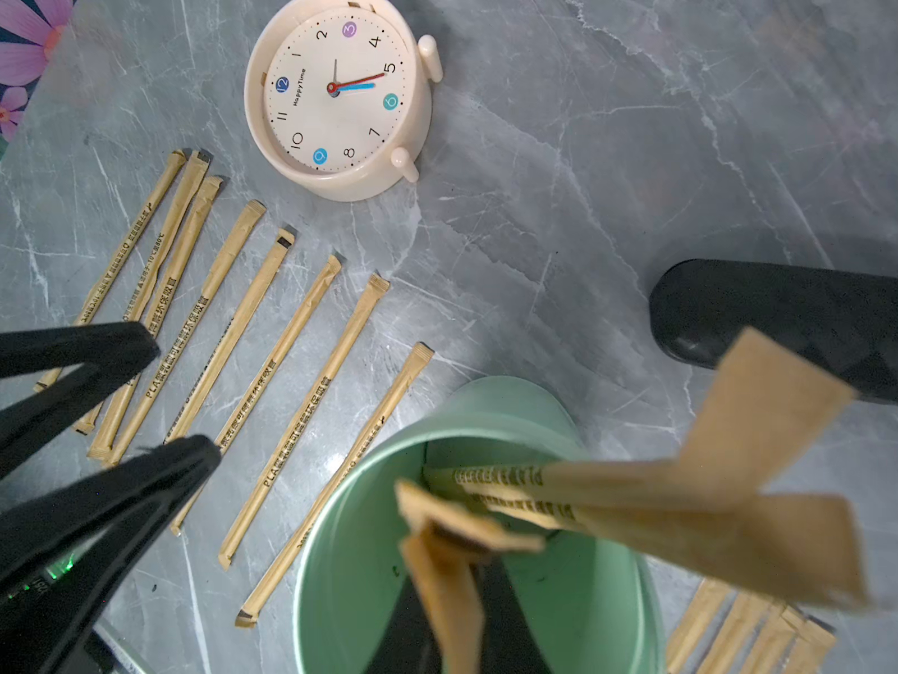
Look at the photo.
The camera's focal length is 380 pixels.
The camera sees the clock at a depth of 10 inches.
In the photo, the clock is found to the left of the gripper.
